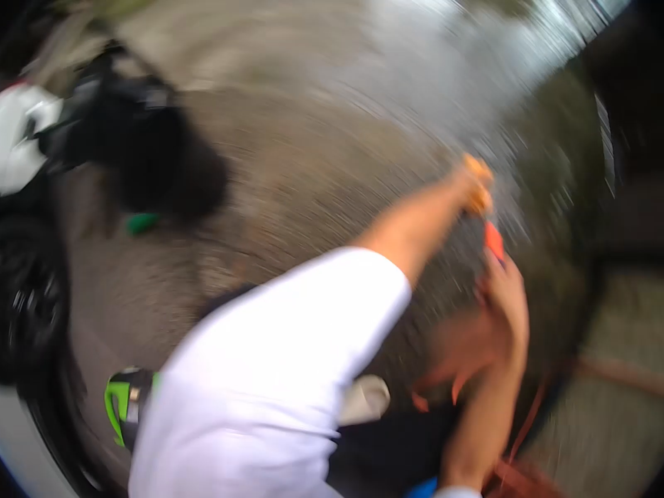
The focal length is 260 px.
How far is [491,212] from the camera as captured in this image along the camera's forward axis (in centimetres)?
47.5

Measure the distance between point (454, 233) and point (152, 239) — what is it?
2.992 feet

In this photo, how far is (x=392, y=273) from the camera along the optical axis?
247 mm

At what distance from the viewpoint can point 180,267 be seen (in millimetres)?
672

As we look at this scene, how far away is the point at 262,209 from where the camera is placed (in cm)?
63.9

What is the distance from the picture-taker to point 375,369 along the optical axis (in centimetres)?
64.5

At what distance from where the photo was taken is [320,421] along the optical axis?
0.131m

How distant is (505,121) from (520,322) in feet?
2.348

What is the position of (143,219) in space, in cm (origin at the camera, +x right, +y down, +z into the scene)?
(-63.3, -10.3, 68.2)

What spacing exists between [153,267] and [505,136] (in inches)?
47.70

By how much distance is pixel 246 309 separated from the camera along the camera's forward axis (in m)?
0.176

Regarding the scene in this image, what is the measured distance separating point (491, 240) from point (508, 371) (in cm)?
23.4

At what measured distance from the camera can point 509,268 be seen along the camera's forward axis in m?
0.338

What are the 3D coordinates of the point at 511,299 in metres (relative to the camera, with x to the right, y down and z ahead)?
(0.254, 0.071, 0.290)

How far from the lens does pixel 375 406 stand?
23.36 inches

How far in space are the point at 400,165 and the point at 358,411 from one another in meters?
0.668

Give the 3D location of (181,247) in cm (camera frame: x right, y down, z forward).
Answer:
(-45.0, -0.8, 67.0)

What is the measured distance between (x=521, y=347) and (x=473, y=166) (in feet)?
1.432
